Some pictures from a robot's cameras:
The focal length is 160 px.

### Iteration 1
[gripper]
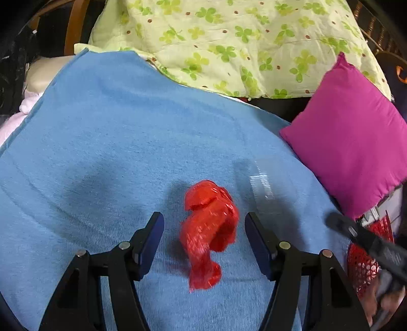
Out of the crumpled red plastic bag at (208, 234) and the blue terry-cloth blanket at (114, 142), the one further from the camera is the blue terry-cloth blanket.
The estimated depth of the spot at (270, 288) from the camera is 13.6cm.

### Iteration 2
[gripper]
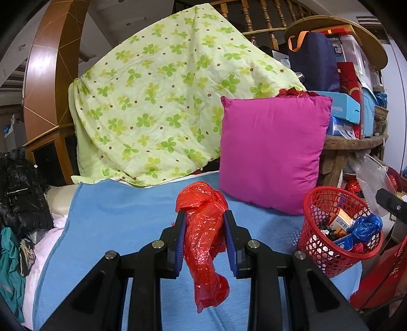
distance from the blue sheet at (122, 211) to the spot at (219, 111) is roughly 66.0cm
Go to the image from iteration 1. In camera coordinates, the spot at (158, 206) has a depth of 17.0cm.
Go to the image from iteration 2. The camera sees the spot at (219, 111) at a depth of 76.7cm.
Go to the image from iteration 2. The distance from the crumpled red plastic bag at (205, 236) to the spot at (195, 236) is 0.7cm.
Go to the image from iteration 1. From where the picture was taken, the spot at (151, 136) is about 23.8cm away.
